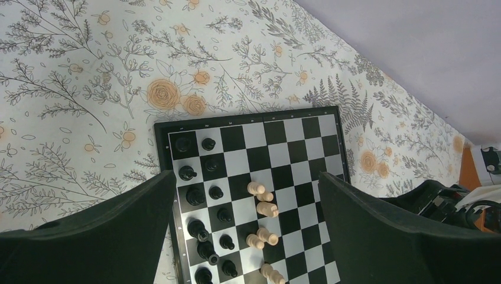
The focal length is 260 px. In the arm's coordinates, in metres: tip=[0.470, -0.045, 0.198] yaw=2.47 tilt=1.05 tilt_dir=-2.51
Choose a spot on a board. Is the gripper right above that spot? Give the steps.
Board: at (280, 146)
Going straight down, the gripper lands at: (192, 175)
Offset right in the picture ≈ 0.127 m
Offset up in the picture ≈ 0.041 m
Picture right, in the arm's axes = (cos(yaw), sin(yaw)) = (cos(2.47), sin(2.47)) = (-0.783, 0.622)
Picture up, in the arm's axes = (-sin(yaw), cos(yaw)) = (-0.622, -0.783)
Move = offset right * picture right + offset up * picture up = 0.127 * (-0.783, 0.622) + 0.041 * (-0.622, -0.783) = (-0.125, 0.047) m
Target = tip + move = (0.470, -0.045) + (-0.125, 0.047) = (0.345, 0.002) m
Distance to move = sqrt((-0.125)^2 + 0.047^2) = 0.134 m
Lined up (within 0.02 m)? 0.134 >= 0.02, so no
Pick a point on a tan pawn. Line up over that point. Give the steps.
Tan pawn: at (254, 242)
Going straight down, the gripper lands at: (192, 175)
Offset right in the picture ≈ 0.081 m
Offset up in the picture ≈ -0.083 m
Picture right, in the arm's axes = (cos(yaw), sin(yaw)) = (cos(2.47), sin(2.47)) = (-0.783, 0.622)
Picture up, in the arm's axes = (-sin(yaw), cos(yaw)) = (-0.622, -0.783)
Move = offset right * picture right + offset up * picture up = 0.081 * (-0.783, 0.622) + (-0.083) * (-0.622, -0.783) = (-0.012, 0.115) m
Target = tip + move = (0.470, -0.045) + (-0.012, 0.115) = (0.458, 0.070) m
Distance to move = sqrt((-0.012)^2 + 0.115^2) = 0.116 m
Lined up before moving (within 0.02 m)? 0.116 >= 0.02, so no
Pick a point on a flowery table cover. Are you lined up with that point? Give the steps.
Flowery table cover: at (115, 64)
Going straight down, the gripper lands at: (192, 175)
Offset right in the picture ≈ -0.087 m
Offset up in the picture ≈ 0.127 m
Picture right, in the arm's axes = (cos(yaw), sin(yaw)) = (cos(2.47), sin(2.47)) = (-0.783, 0.622)
Picture up, in the arm's axes = (-sin(yaw), cos(yaw)) = (-0.622, -0.783)
Move = offset right * picture right + offset up * picture up = -0.087 * (-0.783, 0.622) + 0.127 * (-0.622, -0.783) = (-0.011, -0.154) m
Target = tip + move = (0.470, -0.045) + (-0.011, -0.154) = (0.459, -0.199) m
Distance to move = sqrt((-0.011)^2 + (-0.154)^2) = 0.154 m
Lined up (within 0.02 m)? 0.154 >= 0.02, so no
